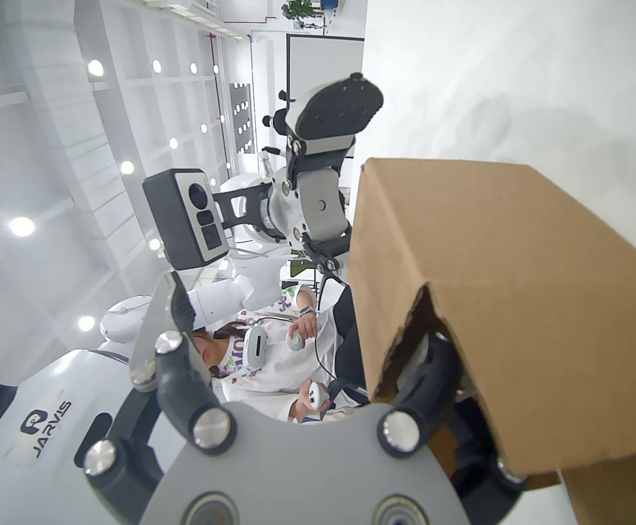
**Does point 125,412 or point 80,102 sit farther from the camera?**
Point 80,102.

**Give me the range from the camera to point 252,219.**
About 0.247 meters.

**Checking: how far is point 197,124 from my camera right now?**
About 5.219 meters.

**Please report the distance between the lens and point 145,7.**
About 3.479 meters.

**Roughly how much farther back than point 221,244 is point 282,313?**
About 0.780 meters.

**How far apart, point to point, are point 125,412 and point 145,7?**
About 6.026 meters.

